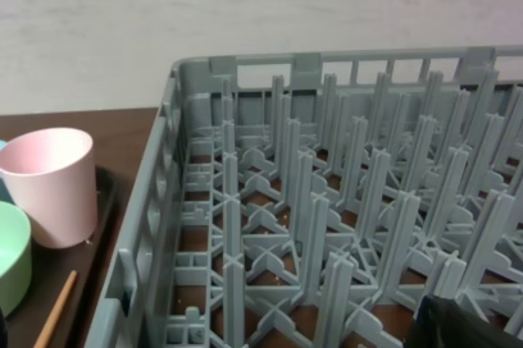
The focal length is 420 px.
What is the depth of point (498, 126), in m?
0.331
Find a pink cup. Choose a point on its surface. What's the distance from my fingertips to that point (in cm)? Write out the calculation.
Where the fingertips would meet: pixel (200, 336), depth ≈ 9.5 cm
Pink cup: pixel (67, 173), depth ≈ 30.8 cm
Ahead = object depth - fingertip depth = 30.8 - 9.5 = 21.3 cm
Right of the fingertips ≈ -9.9 cm
Down from the fingertips ≈ -4.2 cm
Total distance = √(ahead² + right² + down²) = √(21.3² + (-9.9)² + (-4.2)²) = 23.9 cm
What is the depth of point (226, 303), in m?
0.243
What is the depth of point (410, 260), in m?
0.304
